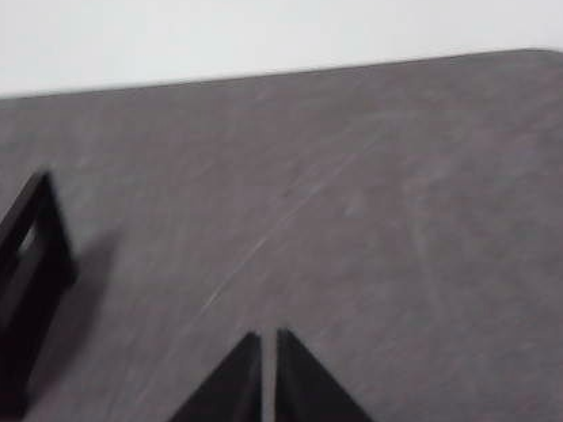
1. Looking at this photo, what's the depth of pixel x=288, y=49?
703 millimeters
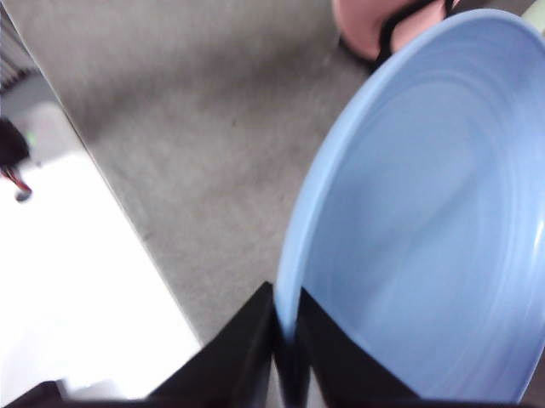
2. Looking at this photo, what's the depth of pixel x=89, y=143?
441 millimeters
